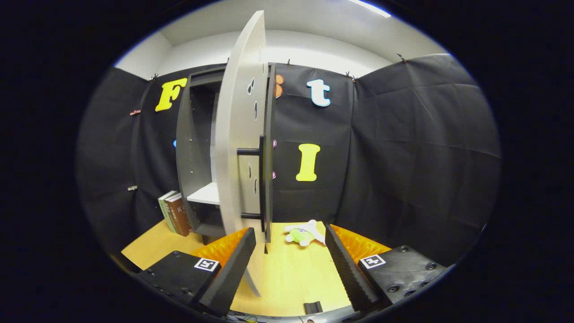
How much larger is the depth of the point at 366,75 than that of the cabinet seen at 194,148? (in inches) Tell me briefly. Roughly 6.5 inches farther from the camera.
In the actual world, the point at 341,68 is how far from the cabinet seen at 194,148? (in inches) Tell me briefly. Close to 45.8 inches.
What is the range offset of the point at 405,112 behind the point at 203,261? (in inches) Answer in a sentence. The point at 405,112 sits 18.4 inches further back.
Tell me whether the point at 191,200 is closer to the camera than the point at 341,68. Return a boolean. true
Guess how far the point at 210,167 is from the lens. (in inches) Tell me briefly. Maybe 29.0 inches.
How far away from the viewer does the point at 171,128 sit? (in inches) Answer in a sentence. Its depth is about 28.6 inches.
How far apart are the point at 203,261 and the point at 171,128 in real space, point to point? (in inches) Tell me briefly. About 42.5 inches, straight-line.
